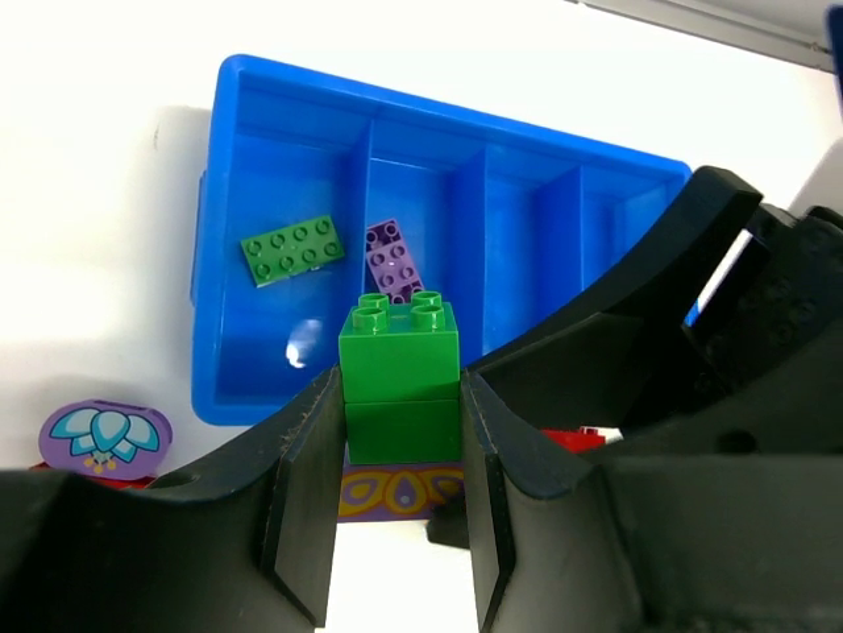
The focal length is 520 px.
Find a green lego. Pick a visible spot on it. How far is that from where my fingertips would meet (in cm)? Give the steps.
Where the fingertips would meet: at (403, 381), depth ≈ 14.9 cm
Green lego: at (287, 251), depth ≈ 34.6 cm
Ahead = object depth - fingertip depth = 34.6 - 14.9 = 19.7 cm
Right of the fingertips ≈ -8.6 cm
Down from the fingertips ≈ -6.3 cm
Total distance = sqrt(ahead^2 + right^2 + down^2) = sqrt(19.7^2 + (-8.6)^2 + (-6.3)^2) = 22.4 cm
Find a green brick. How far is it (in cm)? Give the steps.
Pixel: (399, 350)
Opposite edges: (339, 349), (457, 344)
Apparent size = sqrt((457 - 339)^2 + (349 - 344)^2) = 118 px
Real size ≈ 3.1 cm
Depth = focal length * real size / apparent size = 520 * 3.1 / 118 = 13.7 cm
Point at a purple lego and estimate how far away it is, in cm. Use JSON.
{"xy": [98, 438], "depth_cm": 28.0}
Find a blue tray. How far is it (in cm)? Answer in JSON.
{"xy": [514, 211], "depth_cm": 42.9}
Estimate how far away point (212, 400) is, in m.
0.257
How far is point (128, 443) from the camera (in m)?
0.285
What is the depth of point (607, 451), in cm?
12.9
